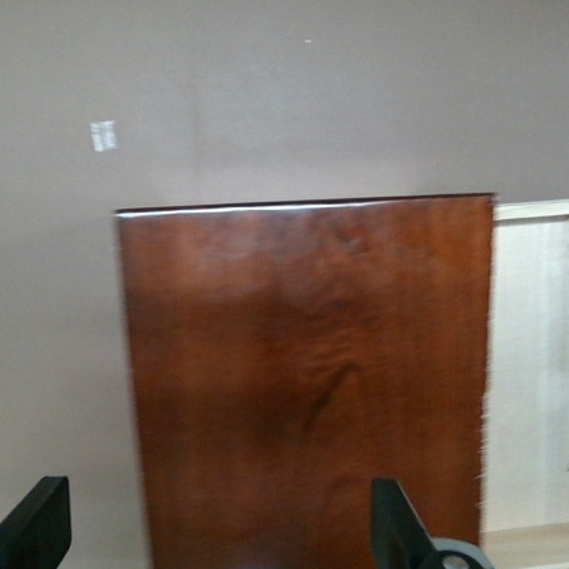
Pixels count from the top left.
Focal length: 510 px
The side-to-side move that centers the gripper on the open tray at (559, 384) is 28.8 cm to the right.
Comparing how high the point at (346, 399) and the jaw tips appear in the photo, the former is higher.
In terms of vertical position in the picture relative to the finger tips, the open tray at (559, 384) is further up.
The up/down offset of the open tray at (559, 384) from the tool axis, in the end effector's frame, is 4.3 cm down.
